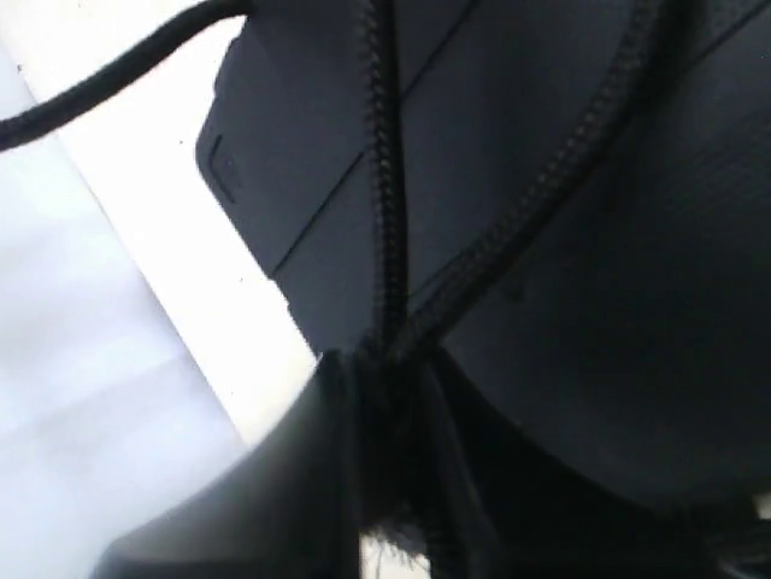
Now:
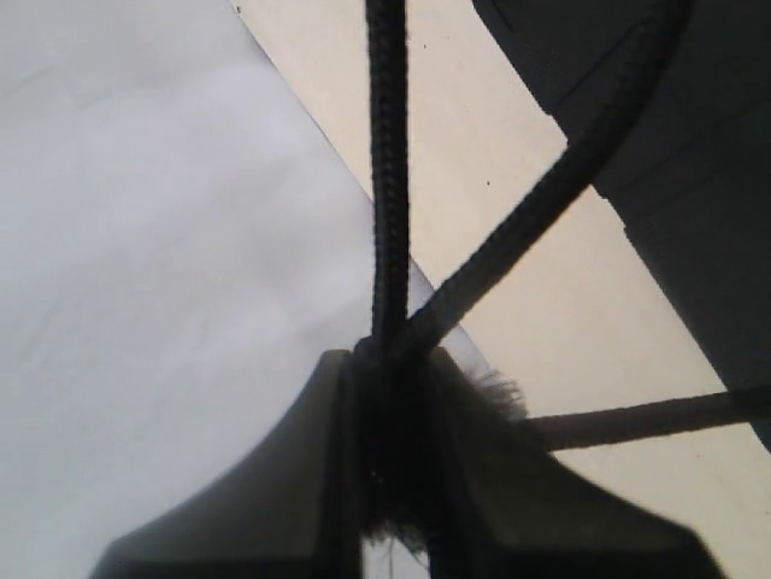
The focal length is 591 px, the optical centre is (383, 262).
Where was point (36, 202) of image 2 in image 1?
out of view
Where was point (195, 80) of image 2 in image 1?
out of view
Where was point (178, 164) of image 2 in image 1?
out of view
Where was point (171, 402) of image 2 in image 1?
out of view
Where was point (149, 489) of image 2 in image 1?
out of view
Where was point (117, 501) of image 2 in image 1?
out of view
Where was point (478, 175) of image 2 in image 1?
[231, 269]
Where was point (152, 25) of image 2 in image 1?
out of view
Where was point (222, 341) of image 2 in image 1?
out of view
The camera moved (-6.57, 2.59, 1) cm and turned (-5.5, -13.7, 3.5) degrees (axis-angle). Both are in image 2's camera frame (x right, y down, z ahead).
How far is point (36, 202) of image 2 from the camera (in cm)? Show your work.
Match in image 1: out of view, so can't triangulate
Depth ≈ 43.6 cm
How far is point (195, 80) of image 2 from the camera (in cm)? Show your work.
Match in image 1: out of view, so can't triangulate
Depth ≈ 51.4 cm
